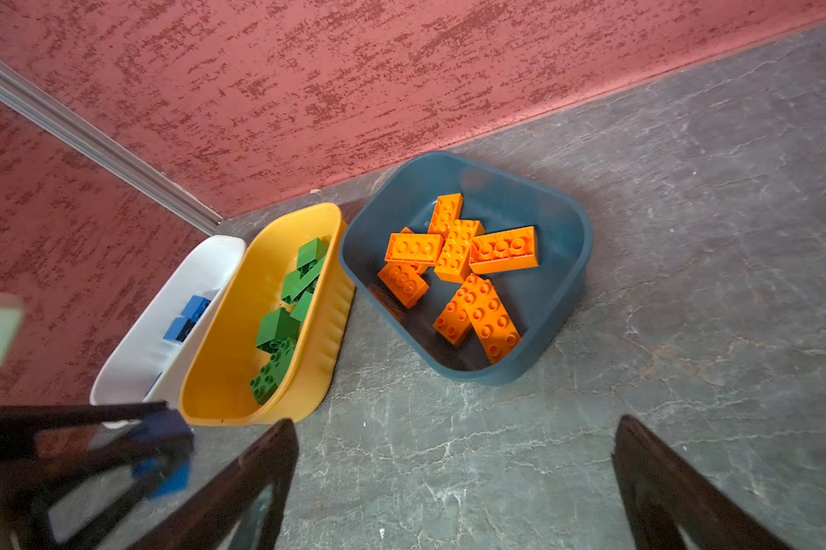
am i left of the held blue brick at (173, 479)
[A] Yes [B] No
B

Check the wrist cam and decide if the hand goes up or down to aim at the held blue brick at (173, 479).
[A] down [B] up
A

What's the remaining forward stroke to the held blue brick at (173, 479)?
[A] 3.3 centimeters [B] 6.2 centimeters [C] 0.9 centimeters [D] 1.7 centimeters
B

